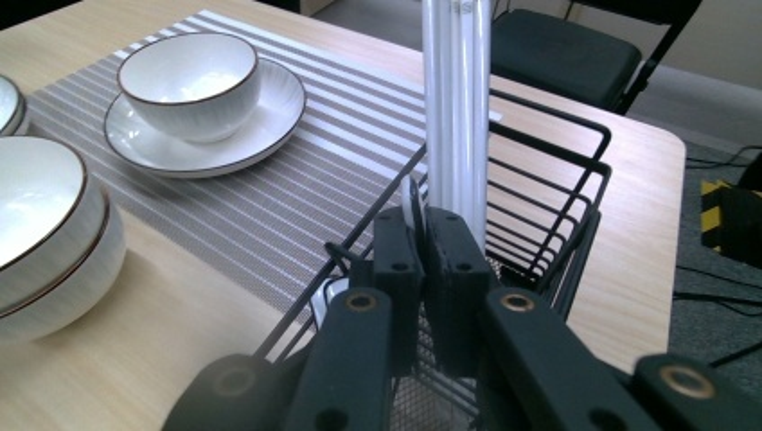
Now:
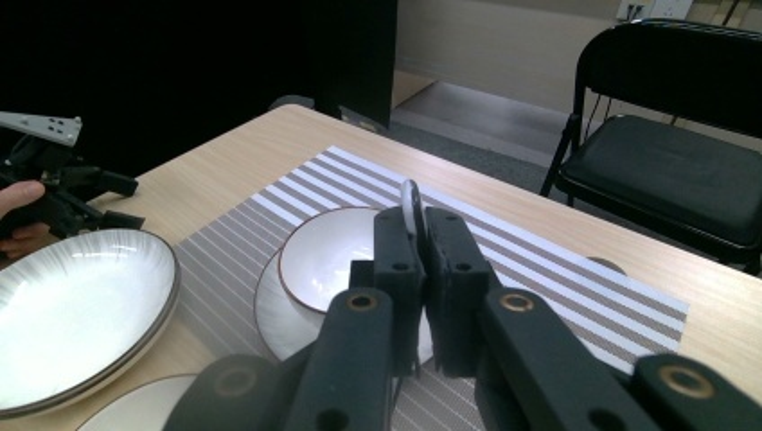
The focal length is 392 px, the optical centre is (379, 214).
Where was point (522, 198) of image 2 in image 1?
[383, 47]
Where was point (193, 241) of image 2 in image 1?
[48, 91]
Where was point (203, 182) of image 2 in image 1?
[60, 42]
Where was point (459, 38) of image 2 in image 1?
out of view
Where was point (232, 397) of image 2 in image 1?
on the gripper
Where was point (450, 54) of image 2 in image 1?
out of view
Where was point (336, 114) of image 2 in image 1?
hidden
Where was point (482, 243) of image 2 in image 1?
[339, 80]
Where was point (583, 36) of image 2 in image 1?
out of view
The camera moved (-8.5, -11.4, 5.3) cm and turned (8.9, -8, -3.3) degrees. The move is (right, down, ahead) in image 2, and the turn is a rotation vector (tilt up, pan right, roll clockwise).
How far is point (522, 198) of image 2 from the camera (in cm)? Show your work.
Same point in image 1: (383, 47)
Lens distortion: small
Corrected for the turn = (383, 47) rotated by (-8.9, 8, 3.3) degrees = (444, 115)
Disparity in y = 115 - 198 = -83 px
Pixels from centre = 115 - 214 = -99 px
Depth = (focal length × move down - pixels from centre × move ahead) / disparity = (392 × (-11.4) - (-99) × 5.3) / (-83) = (-4468.8 - (-524.7)) / (-83) = -3944.1 / (-83) = 47.5 cm
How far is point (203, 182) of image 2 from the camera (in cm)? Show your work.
Same point in image 1: (60, 42)
Lens distortion: small
Corrected for the turn = (60, 42) rotated by (-8.9, 8, 3.3) degrees = (163, 108)
Disparity in y = 108 - 182 = -74 px
Pixels from centre = 108 - 214 = -106 px
Depth = (focal length × move down - pixels from centre × move ahead) / disparity = (392 × (-11.4) - (-106) × 5.3) / (-74) = (-4468.8 - (-561.8)) / (-74) = -3907 / (-74) = 52.8 cm
